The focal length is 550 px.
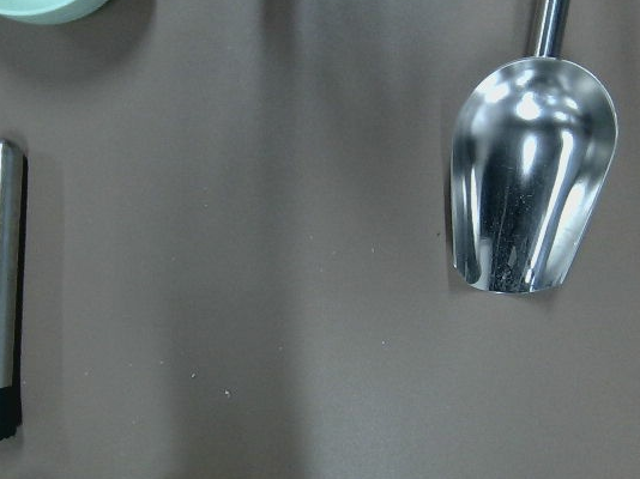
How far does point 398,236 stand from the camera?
0.379 m

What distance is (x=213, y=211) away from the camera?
1.268 ft

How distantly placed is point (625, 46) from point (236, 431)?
1.212 feet

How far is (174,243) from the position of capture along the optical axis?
38.7 centimetres

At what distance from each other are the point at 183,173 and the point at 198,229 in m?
0.041

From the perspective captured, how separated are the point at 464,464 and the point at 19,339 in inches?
12.66

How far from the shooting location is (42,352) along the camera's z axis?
388 millimetres

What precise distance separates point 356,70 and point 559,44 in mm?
127

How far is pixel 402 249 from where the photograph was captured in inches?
14.90

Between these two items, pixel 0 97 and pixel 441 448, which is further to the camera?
pixel 0 97

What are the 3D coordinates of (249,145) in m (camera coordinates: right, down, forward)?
(-0.049, -0.066, 0.388)

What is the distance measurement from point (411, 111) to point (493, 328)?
0.514 ft

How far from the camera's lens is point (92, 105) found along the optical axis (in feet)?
1.296

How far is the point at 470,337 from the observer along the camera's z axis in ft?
1.225

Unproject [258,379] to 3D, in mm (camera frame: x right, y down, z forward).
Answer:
(-43, 96, 379)

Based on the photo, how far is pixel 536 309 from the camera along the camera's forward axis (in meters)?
0.372

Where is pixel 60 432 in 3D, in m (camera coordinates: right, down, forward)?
(-0.184, 0.137, 0.385)

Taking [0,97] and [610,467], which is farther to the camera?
[0,97]

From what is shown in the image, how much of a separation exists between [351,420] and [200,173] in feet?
0.658

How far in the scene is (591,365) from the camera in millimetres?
368
